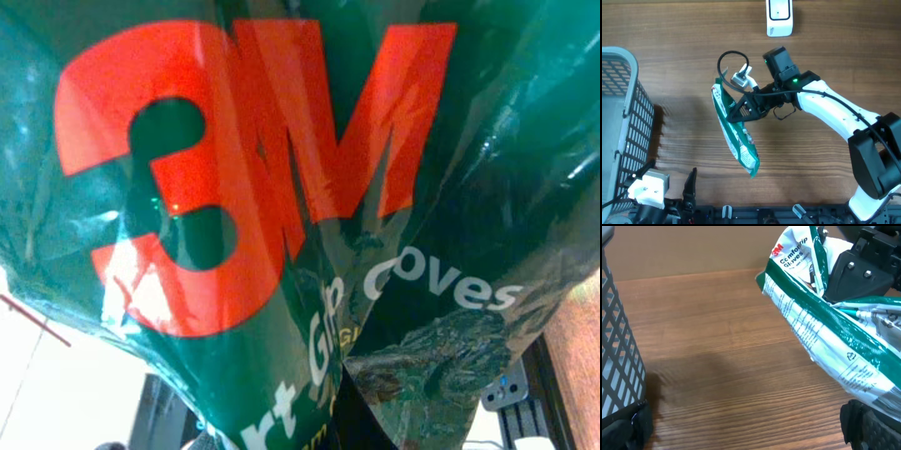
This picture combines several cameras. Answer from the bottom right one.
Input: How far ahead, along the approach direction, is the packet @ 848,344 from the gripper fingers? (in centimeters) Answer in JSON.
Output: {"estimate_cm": 10}
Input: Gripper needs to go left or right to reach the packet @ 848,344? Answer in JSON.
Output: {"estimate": "right"}
